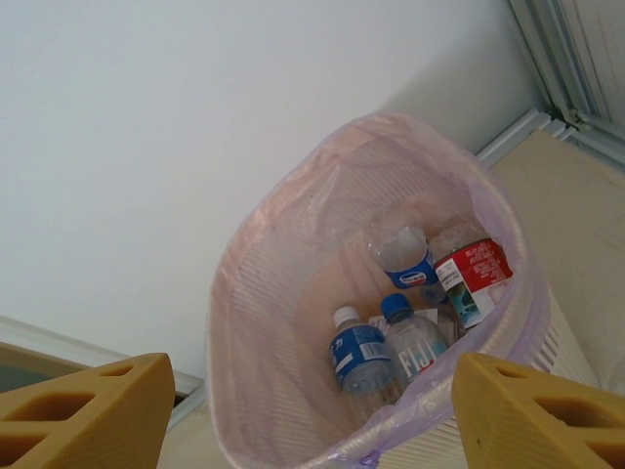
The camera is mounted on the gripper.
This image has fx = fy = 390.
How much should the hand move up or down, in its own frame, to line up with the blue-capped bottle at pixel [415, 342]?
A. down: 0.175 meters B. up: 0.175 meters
A.

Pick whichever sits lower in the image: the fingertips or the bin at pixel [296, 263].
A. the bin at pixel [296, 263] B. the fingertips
B.

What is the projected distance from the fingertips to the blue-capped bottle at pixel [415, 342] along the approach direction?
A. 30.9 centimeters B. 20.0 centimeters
B.

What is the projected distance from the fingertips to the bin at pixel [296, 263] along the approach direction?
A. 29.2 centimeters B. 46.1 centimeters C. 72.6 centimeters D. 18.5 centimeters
A.

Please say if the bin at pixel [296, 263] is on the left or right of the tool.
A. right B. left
B.

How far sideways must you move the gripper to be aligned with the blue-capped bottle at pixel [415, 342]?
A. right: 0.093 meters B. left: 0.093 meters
A.

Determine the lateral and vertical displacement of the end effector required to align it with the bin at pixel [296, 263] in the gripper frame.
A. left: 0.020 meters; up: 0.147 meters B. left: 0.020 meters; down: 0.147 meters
B.

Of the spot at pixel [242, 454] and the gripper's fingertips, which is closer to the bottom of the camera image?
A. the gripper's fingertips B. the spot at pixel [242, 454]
B.

